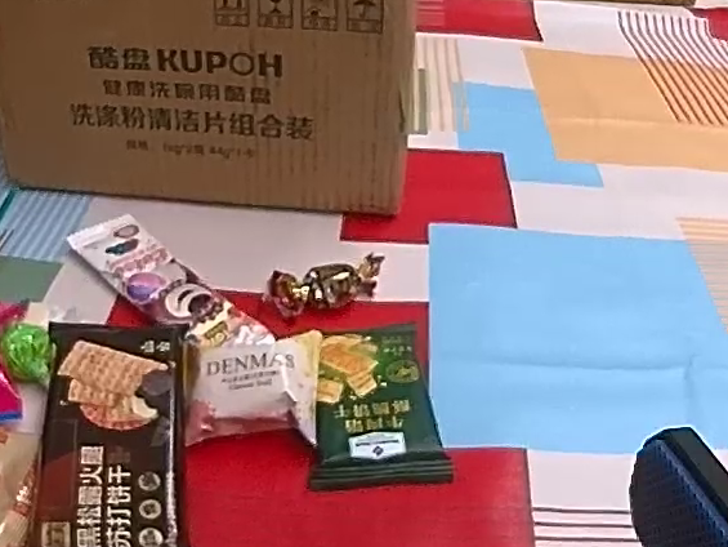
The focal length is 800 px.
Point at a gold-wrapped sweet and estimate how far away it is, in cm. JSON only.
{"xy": [327, 285], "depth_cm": 36.8}
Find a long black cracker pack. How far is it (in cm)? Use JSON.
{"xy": [108, 457], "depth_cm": 27.5}
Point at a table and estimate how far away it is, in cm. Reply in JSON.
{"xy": [682, 341], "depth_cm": 34.7}
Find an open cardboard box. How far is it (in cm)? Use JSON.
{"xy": [205, 70], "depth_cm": 39.8}
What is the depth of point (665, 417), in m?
0.31
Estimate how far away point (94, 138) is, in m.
0.43
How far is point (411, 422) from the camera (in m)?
0.30
